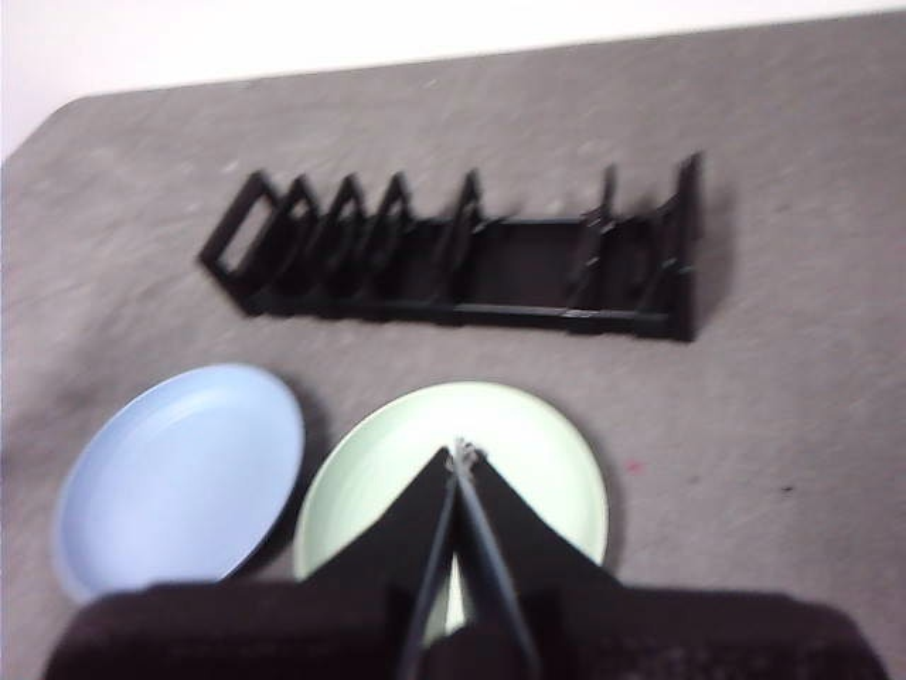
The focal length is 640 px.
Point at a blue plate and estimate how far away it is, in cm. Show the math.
Location: (180, 485)
Endpoints: (59, 498), (302, 458)
Size in pixels = sqrt((302 - 59)^2 + (498 - 458)^2) = 246 px
True size ≈ 19.3 cm
Distance from the camera = focal length * true size / size in pixels = 640 * 19.3 / 246 = 50.2 cm
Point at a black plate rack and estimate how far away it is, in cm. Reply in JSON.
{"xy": [602, 269], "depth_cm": 50.9}
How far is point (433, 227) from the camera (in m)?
0.587
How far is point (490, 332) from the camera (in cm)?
51.9
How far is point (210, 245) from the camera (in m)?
0.553
